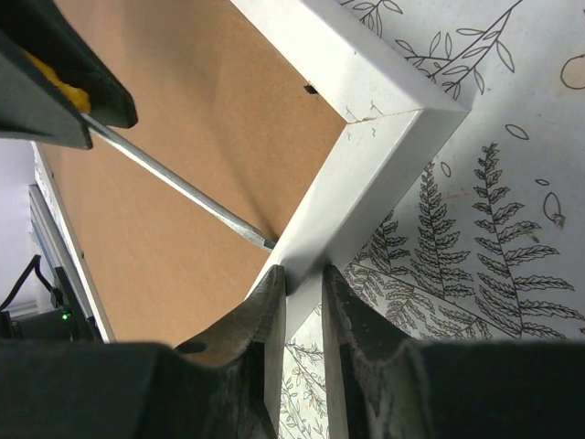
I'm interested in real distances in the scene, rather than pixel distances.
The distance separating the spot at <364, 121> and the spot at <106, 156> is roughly 25 centimeters.
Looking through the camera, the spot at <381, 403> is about 4 centimeters away.
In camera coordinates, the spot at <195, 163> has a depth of 20 centimeters.
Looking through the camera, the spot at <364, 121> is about 11 centimeters away.
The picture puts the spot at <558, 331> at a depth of 10 centimeters.
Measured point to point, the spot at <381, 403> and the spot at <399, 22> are 12 centimeters apart.
